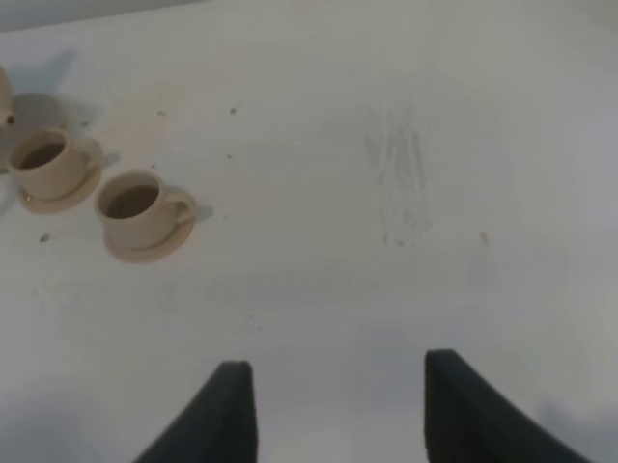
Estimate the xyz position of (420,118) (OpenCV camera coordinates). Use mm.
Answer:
(99, -103, 511)

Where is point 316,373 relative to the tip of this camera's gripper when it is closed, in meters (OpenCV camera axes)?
(0.001, 0.058, 0.254)

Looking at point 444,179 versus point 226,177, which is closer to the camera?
point 444,179

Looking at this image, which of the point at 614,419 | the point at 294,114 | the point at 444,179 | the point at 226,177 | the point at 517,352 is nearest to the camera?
the point at 614,419

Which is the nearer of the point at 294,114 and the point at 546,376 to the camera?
the point at 546,376

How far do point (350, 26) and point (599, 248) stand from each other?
0.35 meters

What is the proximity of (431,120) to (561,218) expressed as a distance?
0.471 ft

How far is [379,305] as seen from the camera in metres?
0.40

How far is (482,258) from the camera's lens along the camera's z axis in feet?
1.35

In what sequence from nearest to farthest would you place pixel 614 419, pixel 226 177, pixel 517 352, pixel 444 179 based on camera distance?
pixel 614 419 < pixel 517 352 < pixel 444 179 < pixel 226 177

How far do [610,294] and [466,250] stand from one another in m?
0.09

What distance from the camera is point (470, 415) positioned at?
89 millimetres

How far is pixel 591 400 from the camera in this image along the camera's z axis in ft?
1.11

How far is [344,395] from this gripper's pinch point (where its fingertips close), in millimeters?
253

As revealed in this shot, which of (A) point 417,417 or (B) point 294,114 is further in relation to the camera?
(B) point 294,114

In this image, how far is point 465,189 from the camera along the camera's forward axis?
17.82 inches

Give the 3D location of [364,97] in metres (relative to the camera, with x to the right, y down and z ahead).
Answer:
(0.053, -0.128, 0.540)

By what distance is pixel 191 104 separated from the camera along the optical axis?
569 millimetres

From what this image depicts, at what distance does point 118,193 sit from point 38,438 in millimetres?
180

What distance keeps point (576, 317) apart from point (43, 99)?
513 mm

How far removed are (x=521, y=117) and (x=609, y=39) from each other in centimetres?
13.5

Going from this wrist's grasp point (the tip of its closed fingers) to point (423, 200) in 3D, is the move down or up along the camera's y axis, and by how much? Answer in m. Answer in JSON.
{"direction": "up", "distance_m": 0.058}

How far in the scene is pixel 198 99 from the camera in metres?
0.57

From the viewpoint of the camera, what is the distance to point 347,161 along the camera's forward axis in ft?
1.61

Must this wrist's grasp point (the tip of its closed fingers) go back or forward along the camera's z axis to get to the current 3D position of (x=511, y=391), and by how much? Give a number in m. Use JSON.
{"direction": "forward", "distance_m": 0.230}

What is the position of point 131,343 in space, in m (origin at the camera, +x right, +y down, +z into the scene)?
(-0.122, 0.075, 0.407)

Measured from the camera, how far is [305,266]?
428 mm
